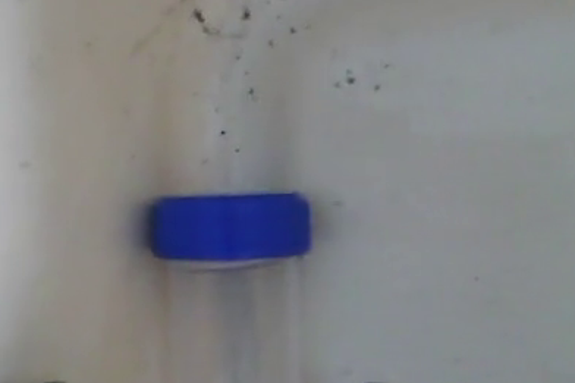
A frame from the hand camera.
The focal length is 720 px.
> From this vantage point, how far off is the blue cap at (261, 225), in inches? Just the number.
5.2
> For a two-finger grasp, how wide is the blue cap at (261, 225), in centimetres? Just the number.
1.2
